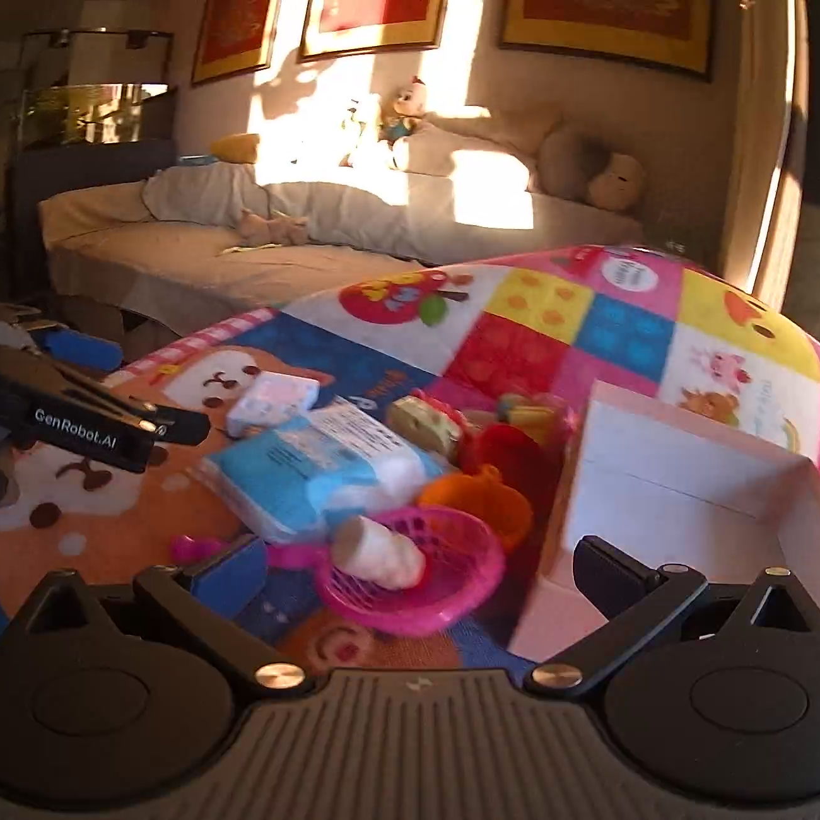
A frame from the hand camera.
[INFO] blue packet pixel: <312, 470>
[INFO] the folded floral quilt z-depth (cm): not in this picture
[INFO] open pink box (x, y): <684, 498>
